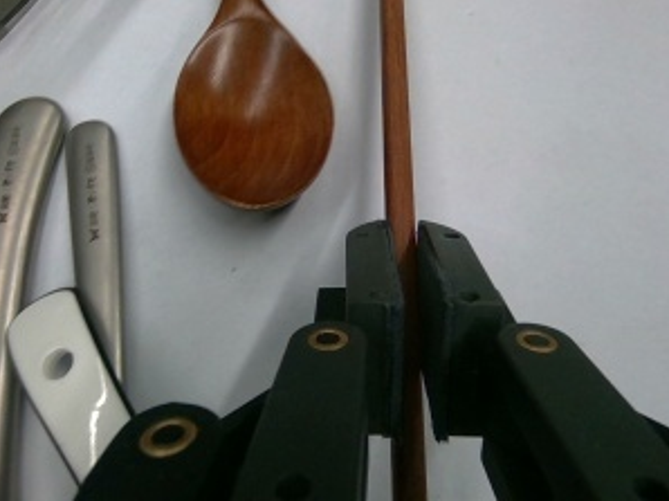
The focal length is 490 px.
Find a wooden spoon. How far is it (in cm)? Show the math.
Pixel: (252, 93)
Opposite edges: (178, 134), (304, 51)
Apparent span = sqrt((304 - 178)^2 + (134 - 51)^2) = 151 px
Real span ≈ 4.3 cm
Distance = focal length * real span / apparent span = 490 * 4.3 / 151 = 14.0 cm
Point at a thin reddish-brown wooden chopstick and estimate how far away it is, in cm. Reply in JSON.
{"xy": [409, 461], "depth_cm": 8.1}
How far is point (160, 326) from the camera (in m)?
0.119
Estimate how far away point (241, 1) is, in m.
0.146
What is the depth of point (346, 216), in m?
0.133
